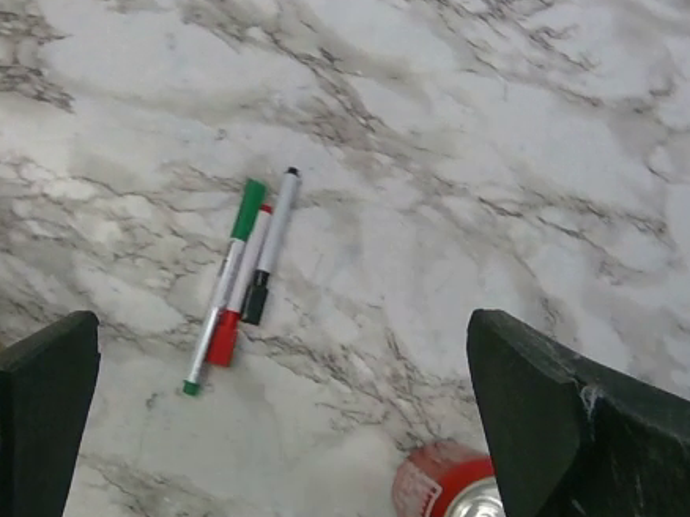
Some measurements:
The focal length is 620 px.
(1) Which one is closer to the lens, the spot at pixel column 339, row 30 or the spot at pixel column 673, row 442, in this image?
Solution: the spot at pixel column 673, row 442
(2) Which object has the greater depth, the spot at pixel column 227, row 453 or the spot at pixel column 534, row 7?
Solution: the spot at pixel column 534, row 7
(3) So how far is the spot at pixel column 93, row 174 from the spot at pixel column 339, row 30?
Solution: approximately 19.5 cm
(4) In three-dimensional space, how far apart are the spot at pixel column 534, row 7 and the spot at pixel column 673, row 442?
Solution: approximately 43.5 cm
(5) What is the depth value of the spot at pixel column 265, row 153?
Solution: approximately 41.1 cm
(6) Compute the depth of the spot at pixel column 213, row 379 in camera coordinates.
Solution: approximately 38.0 cm
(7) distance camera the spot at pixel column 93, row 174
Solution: approximately 39.9 cm
